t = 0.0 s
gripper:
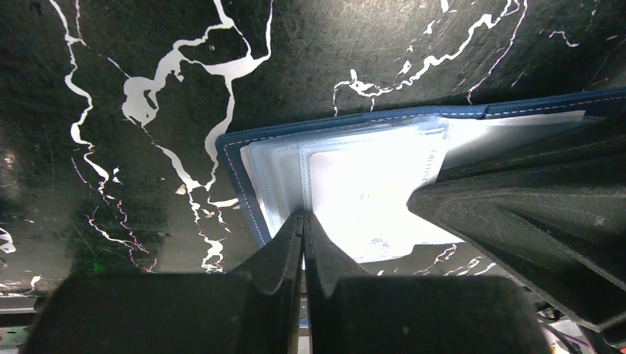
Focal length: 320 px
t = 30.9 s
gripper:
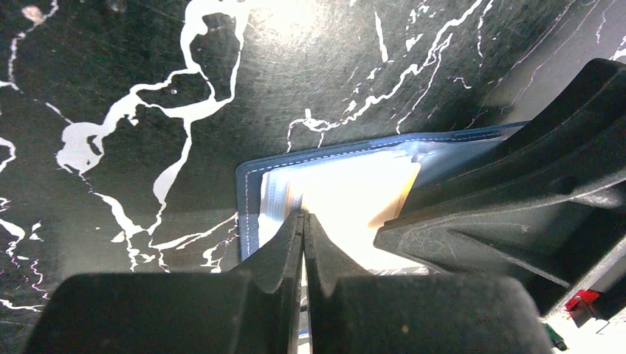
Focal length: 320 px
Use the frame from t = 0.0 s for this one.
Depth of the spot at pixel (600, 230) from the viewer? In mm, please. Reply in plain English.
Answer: About 107 millimeters from the camera.
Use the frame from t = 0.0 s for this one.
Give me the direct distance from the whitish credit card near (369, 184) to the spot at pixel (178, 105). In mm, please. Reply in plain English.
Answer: About 82 millimeters apart.
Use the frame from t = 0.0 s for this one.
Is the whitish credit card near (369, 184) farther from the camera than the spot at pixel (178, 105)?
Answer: yes
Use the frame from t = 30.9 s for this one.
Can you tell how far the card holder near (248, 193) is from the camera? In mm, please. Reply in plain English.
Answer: 135 millimeters.
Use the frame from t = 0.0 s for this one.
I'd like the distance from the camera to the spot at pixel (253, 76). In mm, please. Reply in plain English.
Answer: Looks like 102 millimeters.
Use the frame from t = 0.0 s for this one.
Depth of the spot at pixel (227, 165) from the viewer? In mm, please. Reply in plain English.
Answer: Approximately 131 millimeters.
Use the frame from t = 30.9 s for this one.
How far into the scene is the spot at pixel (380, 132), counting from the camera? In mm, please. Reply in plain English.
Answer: 138 millimeters, roughly.
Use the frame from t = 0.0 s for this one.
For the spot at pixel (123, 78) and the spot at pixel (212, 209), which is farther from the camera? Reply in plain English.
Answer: I'd go with the spot at pixel (212, 209).
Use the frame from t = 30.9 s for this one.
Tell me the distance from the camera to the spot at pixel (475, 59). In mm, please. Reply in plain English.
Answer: Its depth is about 124 millimeters.
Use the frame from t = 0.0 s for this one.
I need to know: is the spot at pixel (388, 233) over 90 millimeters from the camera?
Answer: yes
